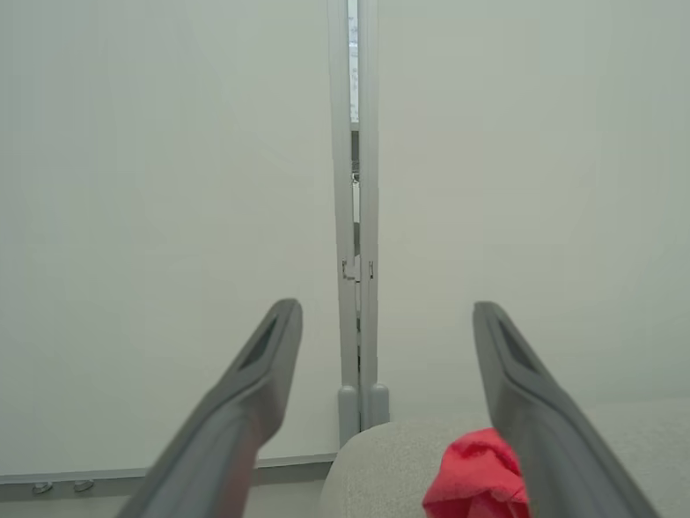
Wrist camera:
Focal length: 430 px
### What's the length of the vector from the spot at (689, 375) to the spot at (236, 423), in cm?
About 117.3 centimeters, straight-line.

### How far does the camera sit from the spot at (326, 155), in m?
The camera is 0.802 meters from the spot at (326, 155).

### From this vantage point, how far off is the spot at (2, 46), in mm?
737 millimeters or so.

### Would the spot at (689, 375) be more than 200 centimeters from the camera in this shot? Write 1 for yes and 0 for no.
0

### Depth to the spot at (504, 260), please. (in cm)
Close to 84.3 centimeters.

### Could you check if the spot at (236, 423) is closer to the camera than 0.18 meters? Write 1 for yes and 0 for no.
1

